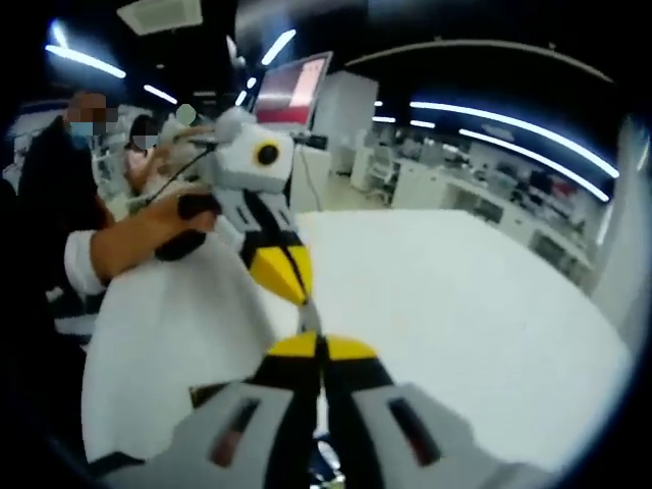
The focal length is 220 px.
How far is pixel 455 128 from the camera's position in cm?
362.2

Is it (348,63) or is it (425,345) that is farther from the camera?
(348,63)

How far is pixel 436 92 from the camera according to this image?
3.156 meters

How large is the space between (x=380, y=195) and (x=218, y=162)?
10.967 ft

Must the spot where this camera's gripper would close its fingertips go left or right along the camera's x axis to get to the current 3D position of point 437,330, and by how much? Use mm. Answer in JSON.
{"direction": "right", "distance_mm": 131}

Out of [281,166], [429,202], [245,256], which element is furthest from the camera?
[429,202]

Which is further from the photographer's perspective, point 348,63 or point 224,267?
point 348,63

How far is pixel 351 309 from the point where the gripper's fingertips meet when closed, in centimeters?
12.5

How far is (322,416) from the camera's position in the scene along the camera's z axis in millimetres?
128

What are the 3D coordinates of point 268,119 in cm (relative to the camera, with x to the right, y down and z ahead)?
(-17.2, -37.7, 57.2)

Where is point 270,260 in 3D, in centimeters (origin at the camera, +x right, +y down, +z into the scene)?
(-3.8, 1.4, 15.0)

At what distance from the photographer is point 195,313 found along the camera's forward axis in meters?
0.200

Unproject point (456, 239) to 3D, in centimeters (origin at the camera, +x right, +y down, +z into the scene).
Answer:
(35.9, -0.2, 49.5)

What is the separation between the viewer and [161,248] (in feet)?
0.869

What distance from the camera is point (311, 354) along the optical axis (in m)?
0.088

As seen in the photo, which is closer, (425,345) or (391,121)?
(425,345)

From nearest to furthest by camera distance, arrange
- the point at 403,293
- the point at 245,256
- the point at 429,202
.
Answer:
1. the point at 245,256
2. the point at 403,293
3. the point at 429,202

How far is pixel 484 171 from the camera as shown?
3497 mm

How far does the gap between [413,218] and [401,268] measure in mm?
300

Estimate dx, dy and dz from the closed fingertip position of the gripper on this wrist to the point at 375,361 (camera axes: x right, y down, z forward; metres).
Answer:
(0.011, -0.005, -0.050)

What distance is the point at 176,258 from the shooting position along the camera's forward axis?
0.274 metres

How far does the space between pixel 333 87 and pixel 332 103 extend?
408 millimetres

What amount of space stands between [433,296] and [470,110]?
4777mm

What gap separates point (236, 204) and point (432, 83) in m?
4.755

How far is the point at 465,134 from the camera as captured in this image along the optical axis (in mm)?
3535

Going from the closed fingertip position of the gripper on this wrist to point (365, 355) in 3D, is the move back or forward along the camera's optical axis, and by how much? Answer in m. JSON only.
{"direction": "back", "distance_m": 0.044}

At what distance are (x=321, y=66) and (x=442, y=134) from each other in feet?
15.970
